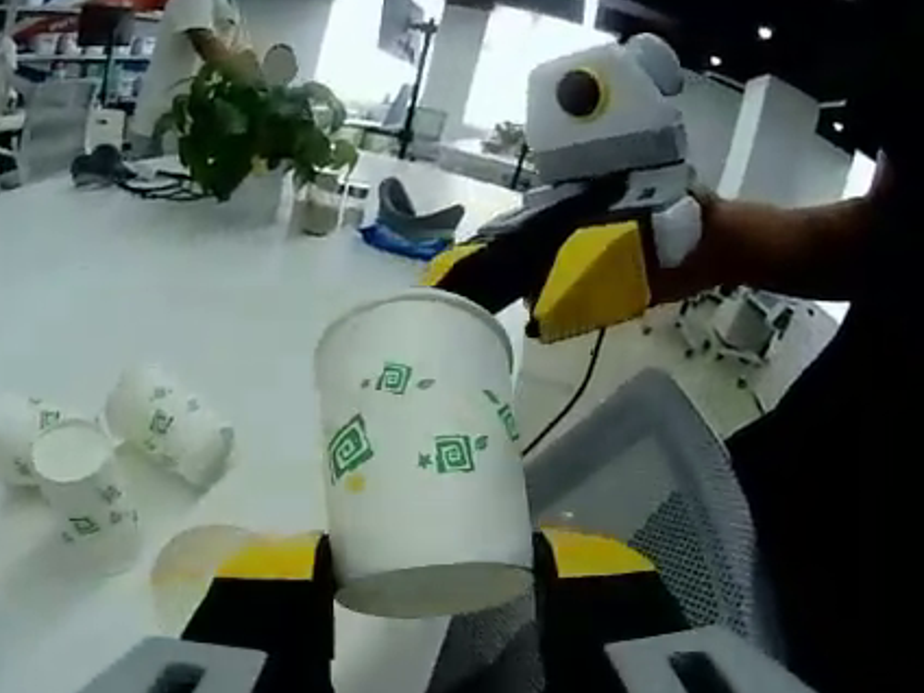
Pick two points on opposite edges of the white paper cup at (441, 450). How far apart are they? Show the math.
Real size ≈ 4.9 cm
Edges: (326, 466), (516, 441)
Apparent size = √((516 - 326)² + (466 - 441)²) = 192 px
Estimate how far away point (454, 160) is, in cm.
360.8
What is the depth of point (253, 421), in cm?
38.1
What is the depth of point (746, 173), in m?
3.665
